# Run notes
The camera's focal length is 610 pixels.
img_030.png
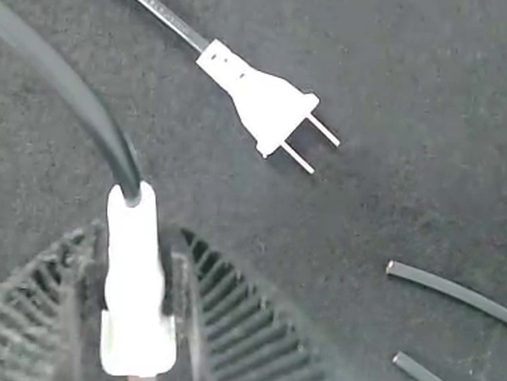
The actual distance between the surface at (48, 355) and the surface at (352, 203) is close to thirteen centimetres.
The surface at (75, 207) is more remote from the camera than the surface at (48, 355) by ten centimetres.
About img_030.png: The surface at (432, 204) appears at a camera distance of twenty-one centimetres.
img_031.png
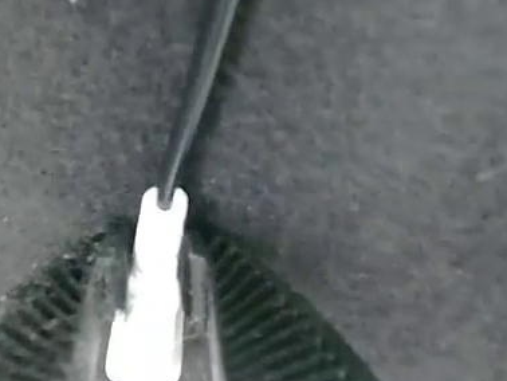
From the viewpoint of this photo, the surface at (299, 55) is eight centimetres away.
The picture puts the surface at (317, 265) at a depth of ten centimetres.
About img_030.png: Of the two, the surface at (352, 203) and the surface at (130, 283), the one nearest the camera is the surface at (130, 283).
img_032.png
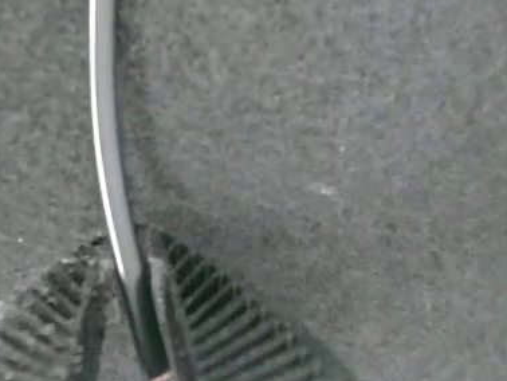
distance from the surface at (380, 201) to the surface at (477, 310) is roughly three centimetres
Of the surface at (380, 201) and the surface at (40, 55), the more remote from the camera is the surface at (380, 201).
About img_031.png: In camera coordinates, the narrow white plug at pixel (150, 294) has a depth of eleven centimetres.
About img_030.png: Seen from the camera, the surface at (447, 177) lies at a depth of twenty-one centimetres.
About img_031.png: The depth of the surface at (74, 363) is nine centimetres.
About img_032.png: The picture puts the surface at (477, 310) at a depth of fourteen centimetres.
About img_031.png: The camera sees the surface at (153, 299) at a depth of eleven centimetres.
